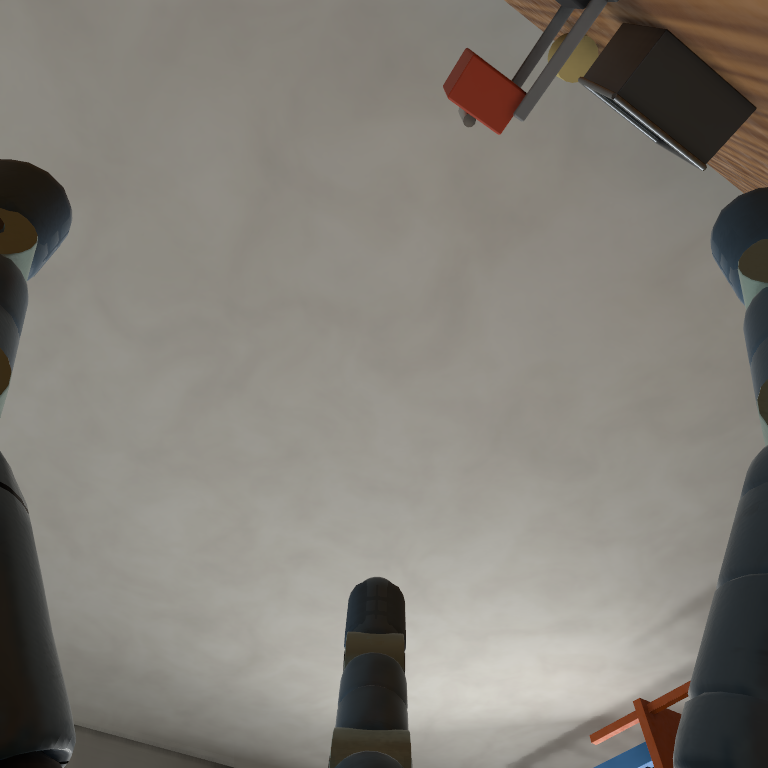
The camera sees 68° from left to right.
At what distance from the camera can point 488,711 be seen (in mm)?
3332

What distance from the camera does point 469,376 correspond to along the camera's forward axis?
1981 mm

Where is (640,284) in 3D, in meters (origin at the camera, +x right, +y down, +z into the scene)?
(0.801, -0.311, 1.769)

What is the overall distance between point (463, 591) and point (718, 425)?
4.372 ft

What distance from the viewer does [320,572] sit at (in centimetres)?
262.3

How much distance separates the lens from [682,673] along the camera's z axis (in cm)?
304.9

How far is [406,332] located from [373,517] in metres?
0.909

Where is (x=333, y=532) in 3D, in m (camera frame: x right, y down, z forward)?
(-0.220, 0.646, 2.463)

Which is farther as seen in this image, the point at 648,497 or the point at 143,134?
the point at 648,497

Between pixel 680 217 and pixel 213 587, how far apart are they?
2461 mm

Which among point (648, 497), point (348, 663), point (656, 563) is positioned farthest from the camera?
point (656, 563)

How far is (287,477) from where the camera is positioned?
2.280 meters

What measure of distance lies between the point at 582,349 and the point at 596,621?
1.609 m

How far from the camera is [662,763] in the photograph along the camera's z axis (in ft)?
7.922

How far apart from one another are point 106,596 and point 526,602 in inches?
80.33

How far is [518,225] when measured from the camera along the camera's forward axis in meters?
1.671

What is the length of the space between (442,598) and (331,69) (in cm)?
226.7

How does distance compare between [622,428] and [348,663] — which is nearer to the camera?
[348,663]

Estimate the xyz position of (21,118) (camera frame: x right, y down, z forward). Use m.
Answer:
(-0.981, -0.719, 1.534)

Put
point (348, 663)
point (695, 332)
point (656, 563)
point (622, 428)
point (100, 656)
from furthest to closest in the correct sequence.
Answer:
point (100, 656), point (656, 563), point (622, 428), point (695, 332), point (348, 663)

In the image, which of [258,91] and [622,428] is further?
[622,428]

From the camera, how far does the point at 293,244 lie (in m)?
1.720

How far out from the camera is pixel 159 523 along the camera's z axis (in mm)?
2455
